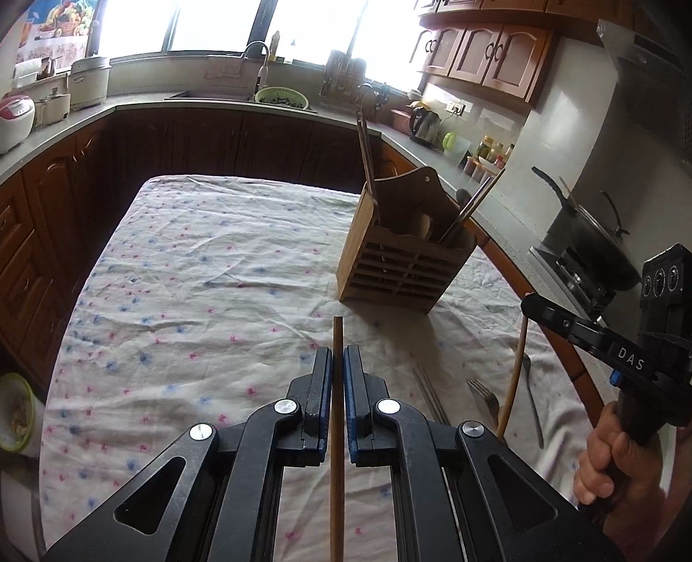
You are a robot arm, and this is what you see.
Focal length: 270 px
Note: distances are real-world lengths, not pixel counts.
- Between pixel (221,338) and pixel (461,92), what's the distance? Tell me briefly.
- Pixel (221,338) and pixel (461,92) sit about 195 cm from each other.
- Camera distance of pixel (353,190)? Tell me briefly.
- Measured from the camera, pixel (353,190) is 150 cm away.
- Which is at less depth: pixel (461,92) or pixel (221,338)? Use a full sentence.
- Weighing pixel (461,92) against pixel (221,338) for camera distance, the nearer is pixel (221,338).
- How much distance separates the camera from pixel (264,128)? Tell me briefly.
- Pixel (264,128) sits 114 cm from the camera.
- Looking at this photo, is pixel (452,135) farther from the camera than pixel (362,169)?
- no
